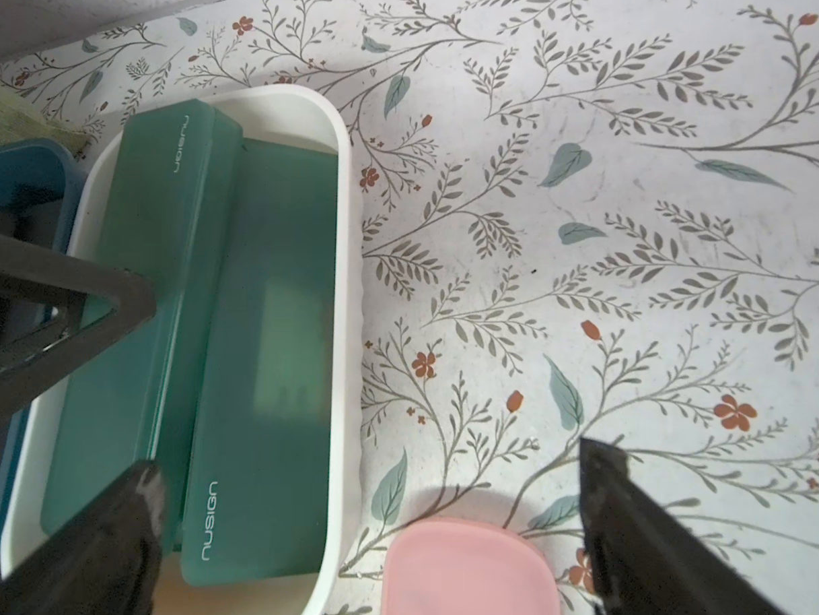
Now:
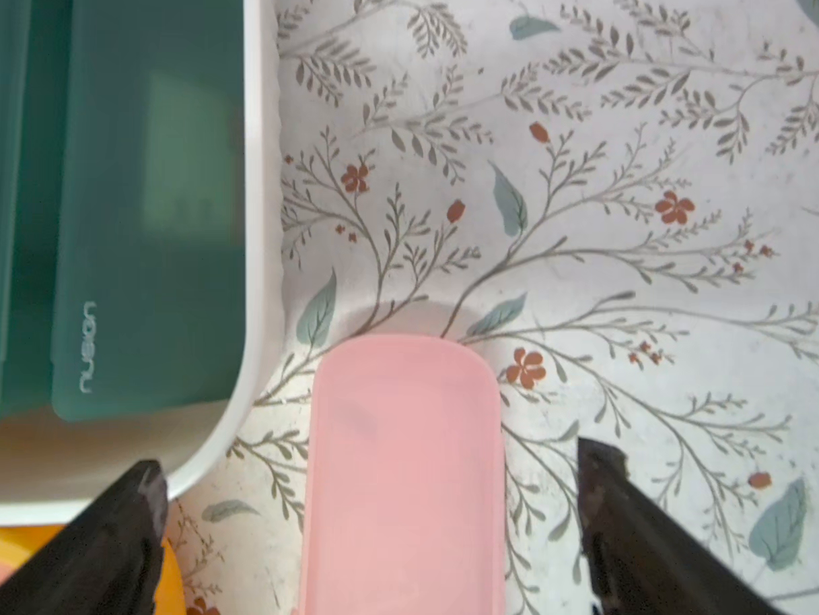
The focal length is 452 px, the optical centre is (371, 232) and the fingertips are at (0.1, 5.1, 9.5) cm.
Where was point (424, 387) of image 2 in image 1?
[485, 581]
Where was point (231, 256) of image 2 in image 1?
[319, 435]
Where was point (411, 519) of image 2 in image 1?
out of view
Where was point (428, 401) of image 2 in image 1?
[490, 596]
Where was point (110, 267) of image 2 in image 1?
[229, 448]
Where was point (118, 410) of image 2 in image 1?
[230, 578]
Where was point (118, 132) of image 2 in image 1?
[241, 332]
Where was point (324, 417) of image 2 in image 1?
[393, 596]
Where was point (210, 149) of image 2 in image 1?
[306, 344]
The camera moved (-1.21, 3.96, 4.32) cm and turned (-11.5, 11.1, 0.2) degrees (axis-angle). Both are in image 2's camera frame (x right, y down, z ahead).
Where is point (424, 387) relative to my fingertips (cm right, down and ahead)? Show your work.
Same point in image 1: (485, 581)
Lens distortion: small, but non-square pixels can throw off triangulation
Depth ≈ 18.0 cm
Right of the camera ≈ 2.1 cm
Down from the camera ≈ 5.8 cm
From the fingertips = (right, down, depth) - fingertips = (2.1, 5.8, 18.0) - (0.1, 5.1, 9.5) = (2.0, 0.7, 8.5) cm
Would closing now pinch that exact spot? no
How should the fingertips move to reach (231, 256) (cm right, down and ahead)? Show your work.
Same point in image 1: (319, 435)
Lens distortion: small, but non-square pixels can throw off triangulation
Depth ≈ 17.8 cm
Right of the camera = (x - centre x) · depth / focal length = (231 - 371) · 17.8 / 452 = -5.5 cm
Down from the camera = (y - centre y) · depth / focal length = (256 - 232) · 17.8 / 452 = 0.9 cm
From the fingertips = (right, down, depth) - fingertips = (-5.5, 0.9, 17.8) - (0.1, 5.1, 9.5) = (-5.6, -4.2, 8.3) cm
Would closing now pinch that exact spot? no
